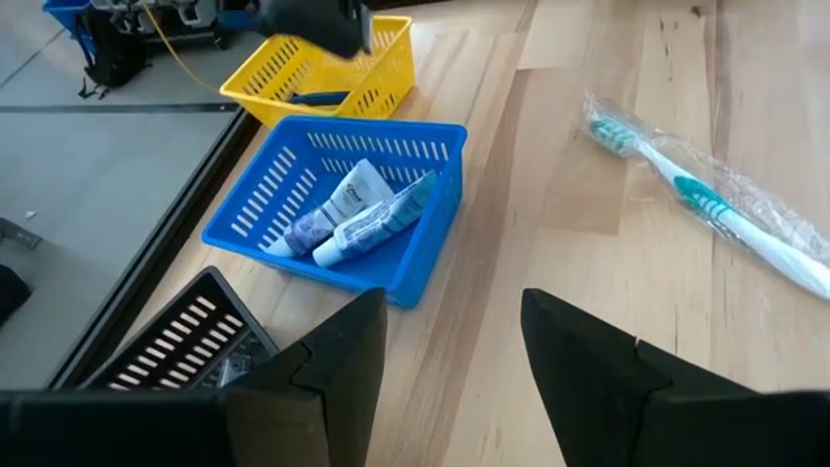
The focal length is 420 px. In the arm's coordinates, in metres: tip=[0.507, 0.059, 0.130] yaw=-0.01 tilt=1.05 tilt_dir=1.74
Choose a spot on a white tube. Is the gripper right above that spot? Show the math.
White tube: pixel (387, 218)
Where the gripper would land: (519, 433)
Offset right in the image ≈ -0.062 m
Offset up in the image ≈ 0.128 m
Image right, in the arm's axes = (cos(yaw), sin(yaw)) = (cos(-0.01), sin(-0.01)) = (1.000, -0.010)
Image up, in the arm's axes = (-sin(yaw), cos(yaw)) = (0.010, 1.000)
Move = offset right * image right + offset up * image up = -0.062 * (1.000, -0.010) + 0.128 * (0.010, 1.000) = (-0.061, 0.129) m
Target = tip + move = (0.507, 0.059) + (-0.061, 0.129) = (0.446, 0.188) m
Distance to move = sqrt((-0.061)^2 + 0.129^2) = 0.143 m
Lined up (within 0.02 m)? 0.143 >= 0.02, so no
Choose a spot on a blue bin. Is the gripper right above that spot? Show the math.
Blue bin: pixel (313, 148)
Where the gripper would land: (519, 433)
Offset right in the image ≈ -0.120 m
Offset up in the image ≈ 0.203 m
Image right, in the arm's axes = (cos(yaw), sin(yaw)) = (cos(-0.01), sin(-0.01)) = (1.000, -0.010)
Image up, in the arm's axes = (-sin(yaw), cos(yaw)) = (0.010, 1.000)
Move = offset right * image right + offset up * image up = -0.120 * (1.000, -0.010) + 0.203 * (0.010, 1.000) = (-0.118, 0.204) m
Target = tip + move = (0.507, 0.059) + (-0.118, 0.204) = (0.389, 0.263) m
Distance to move = sqrt((-0.118)^2 + 0.204^2) = 0.236 m
Lined up (within 0.02 m)? 0.236 >= 0.02, so no
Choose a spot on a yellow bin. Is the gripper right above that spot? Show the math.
Yellow bin: pixel (289, 66)
Where the gripper would land: (519, 433)
Offset right in the image ≈ -0.166 m
Offset up in the image ≈ 0.338 m
Image right, in the arm's axes = (cos(yaw), sin(yaw)) = (cos(-0.01), sin(-0.01)) = (1.000, -0.010)
Image up, in the arm's axes = (-sin(yaw), cos(yaw)) = (0.010, 1.000)
Move = offset right * image right + offset up * image up = -0.166 * (1.000, -0.010) + 0.338 * (0.010, 1.000) = (-0.163, 0.340) m
Target = tip + move = (0.507, 0.059) + (-0.163, 0.340) = (0.344, 0.399) m
Distance to move = sqrt((-0.163)^2 + 0.340^2) = 0.377 m
Lined up (within 0.02 m)? 0.377 >= 0.02, so no
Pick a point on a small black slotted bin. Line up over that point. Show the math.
Small black slotted bin: pixel (202, 343)
Where the gripper would land: (519, 433)
Offset right in the image ≈ -0.195 m
Offset up in the image ≈ 0.065 m
Image right, in the arm's axes = (cos(yaw), sin(yaw)) = (cos(-0.01), sin(-0.01)) = (1.000, -0.010)
Image up, in the arm's axes = (-sin(yaw), cos(yaw)) = (0.010, 1.000)
Move = offset right * image right + offset up * image up = -0.195 * (1.000, -0.010) + 0.065 * (0.010, 1.000) = (-0.194, 0.067) m
Target = tip + move = (0.507, 0.059) + (-0.194, 0.067) = (0.313, 0.126) m
Distance to move = sqrt((-0.194)^2 + 0.067^2) = 0.205 m
Lined up before moving (within 0.02 m)? 0.205 >= 0.02, so no
